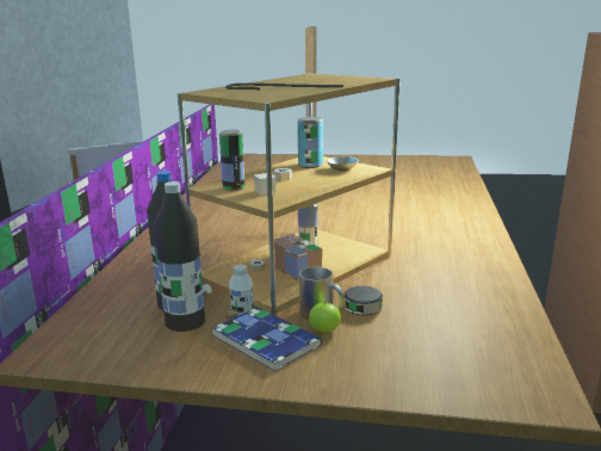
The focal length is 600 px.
<question>The bottle at pixel <179, 263> is how far from the camera?</question>
<answer>~120 cm</answer>
<question>Estimate the camera's range to the mug at pixel <316, 289>.</question>
<answer>~127 cm</answer>
<question>Distance of the spot at <234, 138> relative to the spot at <287, 172>?</question>
<answer>~18 cm</answer>
<question>Compare the depth of the spot at <287, 172> and the spot at <299, 337>; which is closer to the camera?</question>
<answer>The spot at <299, 337></answer>
